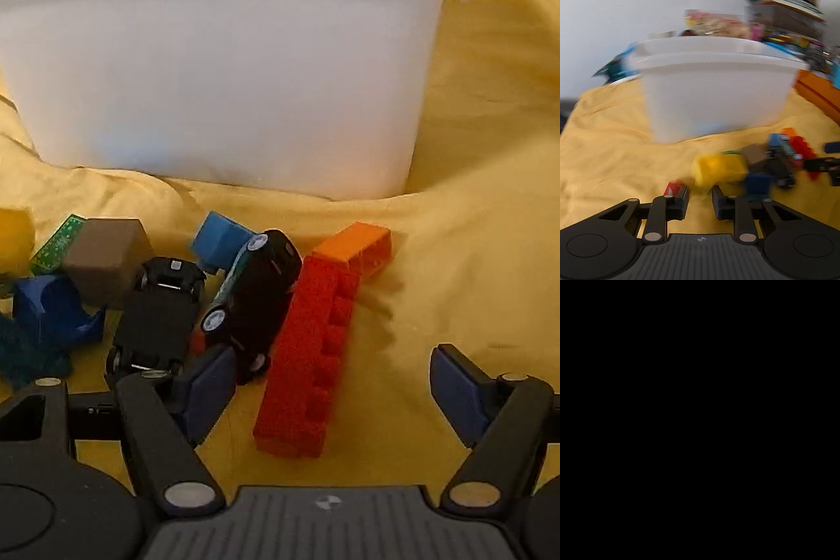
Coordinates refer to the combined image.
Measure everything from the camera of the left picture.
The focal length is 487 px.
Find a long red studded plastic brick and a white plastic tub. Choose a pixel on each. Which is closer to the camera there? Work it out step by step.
Long red studded plastic brick: pixel (313, 356), depth ≈ 16.6 cm
White plastic tub: pixel (225, 62), depth ≈ 20.1 cm
Depths: 16.6 < 20.1
Answer: long red studded plastic brick
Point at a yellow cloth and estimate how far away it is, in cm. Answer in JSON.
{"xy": [536, 226], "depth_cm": 23.1}
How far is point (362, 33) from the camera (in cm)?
18.1
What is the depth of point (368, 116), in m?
0.213
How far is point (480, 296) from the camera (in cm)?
20.5
